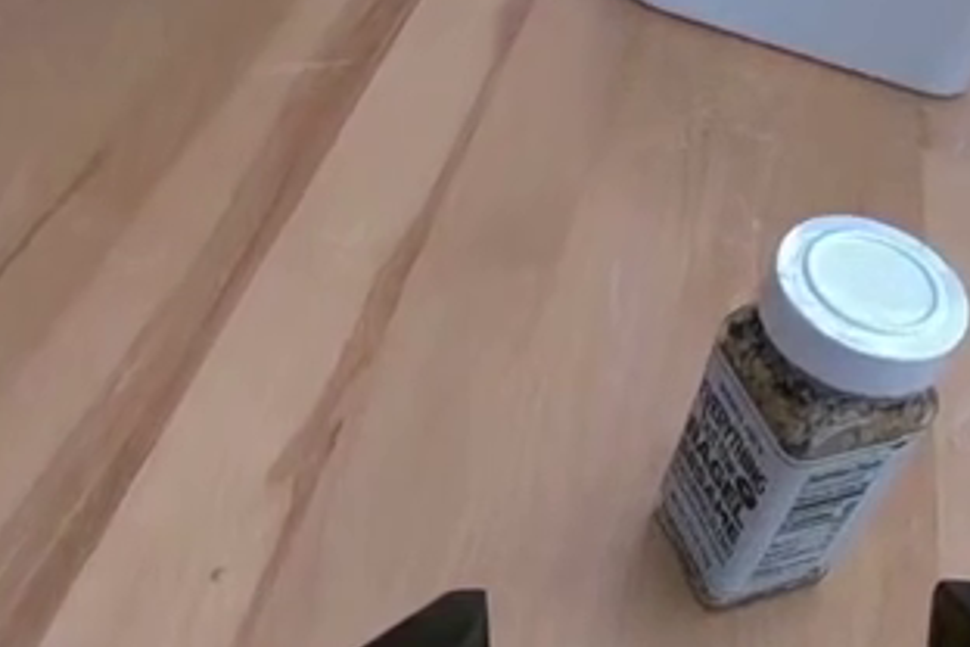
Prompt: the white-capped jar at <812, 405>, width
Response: approximately 5.2 cm

